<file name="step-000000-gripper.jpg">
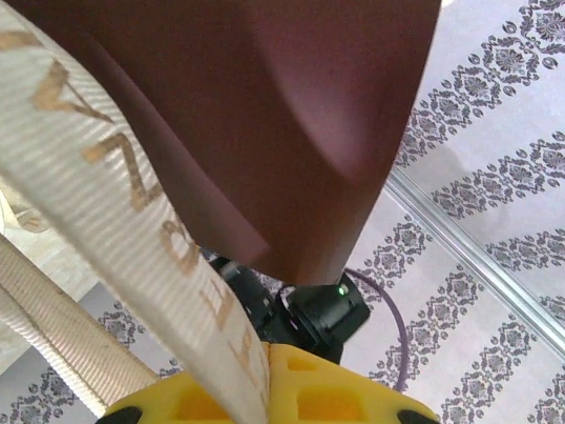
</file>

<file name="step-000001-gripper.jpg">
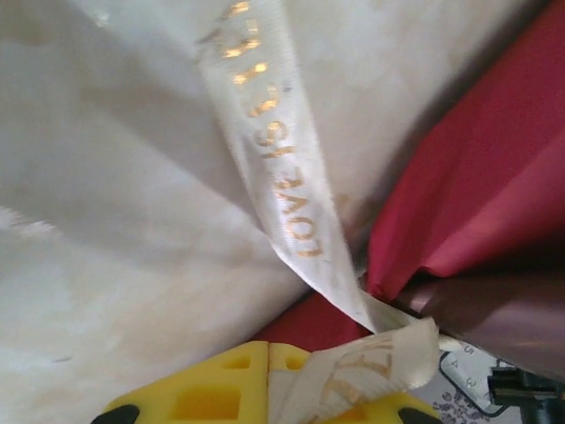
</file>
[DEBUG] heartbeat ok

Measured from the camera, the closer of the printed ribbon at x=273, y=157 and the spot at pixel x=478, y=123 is the printed ribbon at x=273, y=157.
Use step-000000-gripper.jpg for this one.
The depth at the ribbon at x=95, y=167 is 4.8 cm.
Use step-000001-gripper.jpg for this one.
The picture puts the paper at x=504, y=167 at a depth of 15.2 cm.
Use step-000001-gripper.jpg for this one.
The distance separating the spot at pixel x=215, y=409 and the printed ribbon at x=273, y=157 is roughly 7.4 cm.
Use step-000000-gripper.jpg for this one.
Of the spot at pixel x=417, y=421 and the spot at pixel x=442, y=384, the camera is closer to the spot at pixel x=417, y=421.
